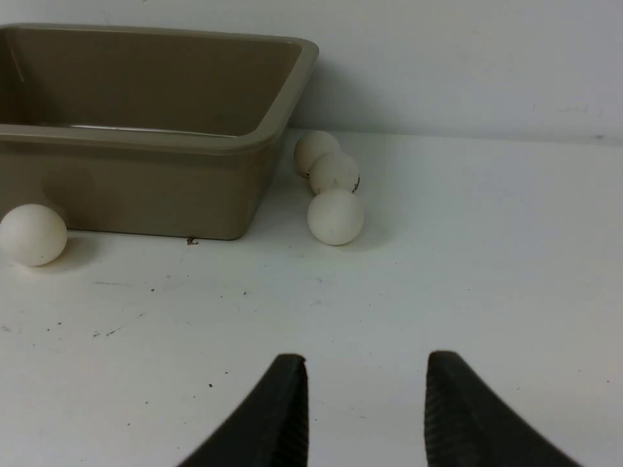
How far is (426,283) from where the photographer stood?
384mm

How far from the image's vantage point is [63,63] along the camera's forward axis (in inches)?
22.21

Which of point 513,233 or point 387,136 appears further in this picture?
point 387,136

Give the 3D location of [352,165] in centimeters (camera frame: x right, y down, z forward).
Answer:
(3.2, -5.3, 46.0)

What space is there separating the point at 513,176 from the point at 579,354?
0.709 ft

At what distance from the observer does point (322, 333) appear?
0.35 meters

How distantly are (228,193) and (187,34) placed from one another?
0.22 metres

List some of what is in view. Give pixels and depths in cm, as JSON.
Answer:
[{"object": "bin", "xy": [117, 140], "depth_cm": 35.9}]

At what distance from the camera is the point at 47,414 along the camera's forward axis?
0.31m

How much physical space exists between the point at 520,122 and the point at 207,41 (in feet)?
0.99

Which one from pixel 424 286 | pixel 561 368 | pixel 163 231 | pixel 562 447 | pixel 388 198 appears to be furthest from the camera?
pixel 388 198

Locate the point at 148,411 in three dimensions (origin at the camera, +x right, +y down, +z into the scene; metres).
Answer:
(-0.082, 0.091, 0.305)

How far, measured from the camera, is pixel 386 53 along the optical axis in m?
0.55

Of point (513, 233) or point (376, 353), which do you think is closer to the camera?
point (376, 353)

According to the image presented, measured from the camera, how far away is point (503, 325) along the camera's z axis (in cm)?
34.9

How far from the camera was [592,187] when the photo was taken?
48.5 centimetres

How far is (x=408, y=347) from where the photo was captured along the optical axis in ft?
1.10

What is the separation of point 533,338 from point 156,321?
225 millimetres
